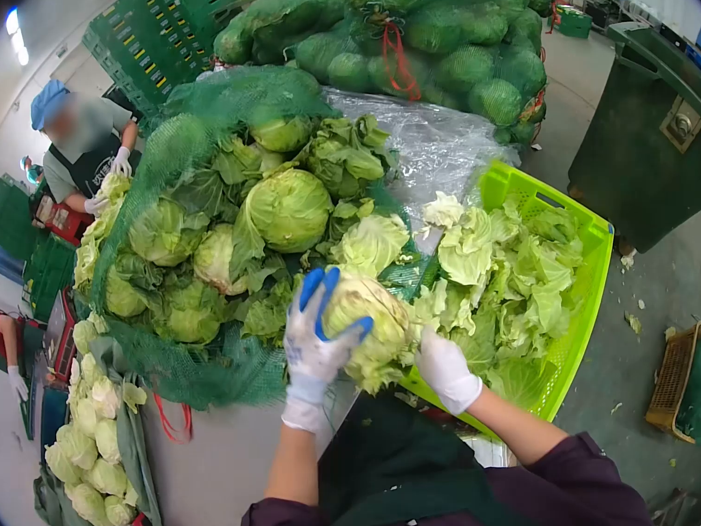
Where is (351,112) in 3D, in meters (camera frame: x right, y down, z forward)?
(-0.002, -0.436, 0.742)

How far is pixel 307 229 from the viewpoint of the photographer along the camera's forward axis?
1.618 feet

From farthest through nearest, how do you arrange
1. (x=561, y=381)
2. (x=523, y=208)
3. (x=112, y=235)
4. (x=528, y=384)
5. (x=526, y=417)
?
(x=523, y=208)
(x=528, y=384)
(x=561, y=381)
(x=112, y=235)
(x=526, y=417)

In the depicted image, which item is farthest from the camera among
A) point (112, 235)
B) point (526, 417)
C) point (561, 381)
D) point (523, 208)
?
point (523, 208)

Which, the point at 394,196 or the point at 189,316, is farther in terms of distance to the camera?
the point at 394,196

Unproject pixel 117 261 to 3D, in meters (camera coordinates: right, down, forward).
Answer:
(-0.449, -0.009, 0.414)

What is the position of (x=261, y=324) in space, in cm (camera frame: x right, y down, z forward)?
(-16.1, 10.9, 49.2)

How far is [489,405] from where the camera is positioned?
322 mm

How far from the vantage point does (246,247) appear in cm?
49.8

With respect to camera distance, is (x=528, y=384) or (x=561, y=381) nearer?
(x=561, y=381)

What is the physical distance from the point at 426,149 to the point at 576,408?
1.399 metres

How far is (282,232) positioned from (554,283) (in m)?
0.581

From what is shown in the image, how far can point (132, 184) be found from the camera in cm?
40.6

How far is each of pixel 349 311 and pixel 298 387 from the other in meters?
0.119

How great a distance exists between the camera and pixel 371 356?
37.0 centimetres

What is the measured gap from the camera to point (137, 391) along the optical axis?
1.867 ft

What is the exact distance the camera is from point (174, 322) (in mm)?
468

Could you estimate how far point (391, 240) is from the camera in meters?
0.534

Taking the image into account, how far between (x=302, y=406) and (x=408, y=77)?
2.423ft

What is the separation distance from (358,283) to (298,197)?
0.608 ft

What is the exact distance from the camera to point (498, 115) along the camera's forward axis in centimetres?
58.4

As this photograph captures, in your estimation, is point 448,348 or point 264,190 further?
point 264,190

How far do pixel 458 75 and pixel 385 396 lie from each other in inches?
31.50
